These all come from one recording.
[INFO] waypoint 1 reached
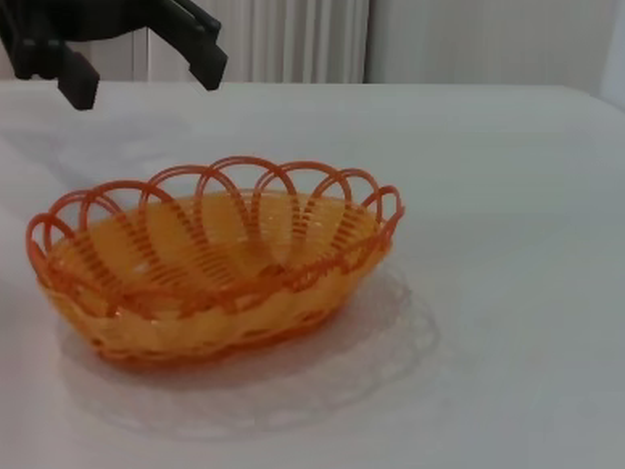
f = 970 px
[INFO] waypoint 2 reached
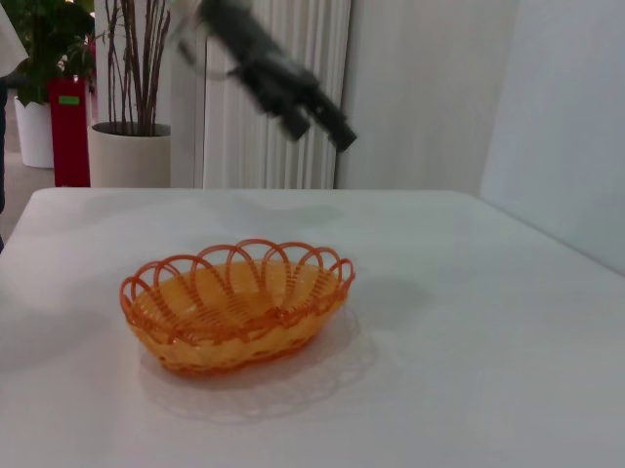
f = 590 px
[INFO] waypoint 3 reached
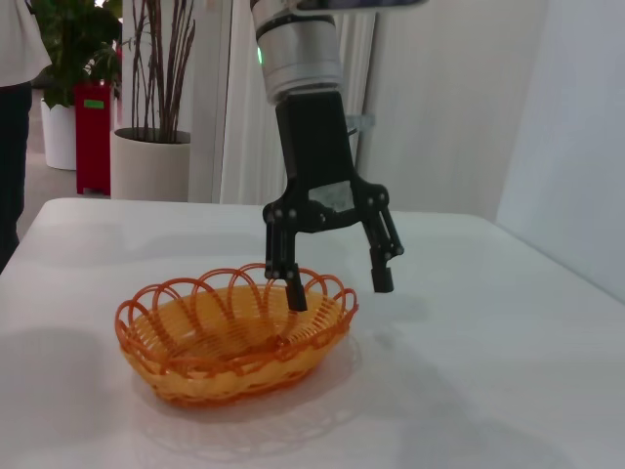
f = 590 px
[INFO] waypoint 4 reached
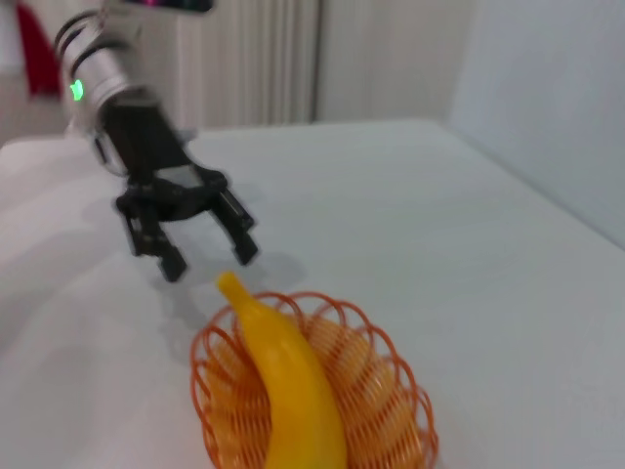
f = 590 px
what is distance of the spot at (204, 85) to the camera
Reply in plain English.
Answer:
Somewhere near 167.9 centimetres.
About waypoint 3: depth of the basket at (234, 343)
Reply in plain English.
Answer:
I'd estimate 42.5 centimetres.
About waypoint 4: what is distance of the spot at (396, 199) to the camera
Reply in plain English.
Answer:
65.2 centimetres.
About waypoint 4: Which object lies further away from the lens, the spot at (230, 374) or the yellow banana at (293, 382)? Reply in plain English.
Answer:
Looks like the spot at (230, 374).
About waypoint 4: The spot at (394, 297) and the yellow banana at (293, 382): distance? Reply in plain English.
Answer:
My estimate is 18.1 centimetres.
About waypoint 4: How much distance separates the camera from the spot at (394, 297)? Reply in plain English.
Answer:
About 48.7 centimetres.
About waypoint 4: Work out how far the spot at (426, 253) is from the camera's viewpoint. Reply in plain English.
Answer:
About 55.4 centimetres.
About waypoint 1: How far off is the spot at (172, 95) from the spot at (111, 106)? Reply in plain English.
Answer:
The distance is about 5.7 centimetres.
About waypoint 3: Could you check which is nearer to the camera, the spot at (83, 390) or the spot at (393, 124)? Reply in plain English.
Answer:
The spot at (83, 390) is nearer the lens.
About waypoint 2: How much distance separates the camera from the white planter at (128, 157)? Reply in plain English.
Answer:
Looks like 206.3 centimetres.
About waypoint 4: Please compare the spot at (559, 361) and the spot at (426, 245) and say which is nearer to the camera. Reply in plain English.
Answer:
The spot at (559, 361) is nearer.
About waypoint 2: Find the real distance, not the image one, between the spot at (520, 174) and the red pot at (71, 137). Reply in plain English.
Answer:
It comes to 235.2 centimetres.
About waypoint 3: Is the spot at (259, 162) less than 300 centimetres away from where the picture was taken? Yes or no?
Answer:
Yes
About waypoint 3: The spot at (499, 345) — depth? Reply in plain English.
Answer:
Estimated at 48.6 centimetres.
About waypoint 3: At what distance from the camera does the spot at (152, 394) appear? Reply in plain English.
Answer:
It's about 37.1 centimetres away.
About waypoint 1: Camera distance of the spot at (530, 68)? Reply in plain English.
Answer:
It's about 109.6 centimetres away.
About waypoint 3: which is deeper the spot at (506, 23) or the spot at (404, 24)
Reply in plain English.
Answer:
The spot at (404, 24).
